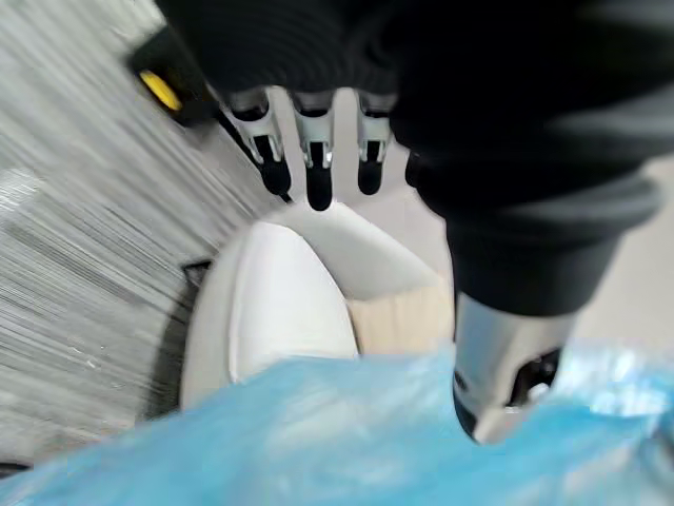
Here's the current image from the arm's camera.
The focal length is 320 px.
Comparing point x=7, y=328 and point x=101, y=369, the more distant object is point x=101, y=369.
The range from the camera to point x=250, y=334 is 59.0 centimetres.
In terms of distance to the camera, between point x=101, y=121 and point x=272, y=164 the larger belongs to point x=101, y=121.
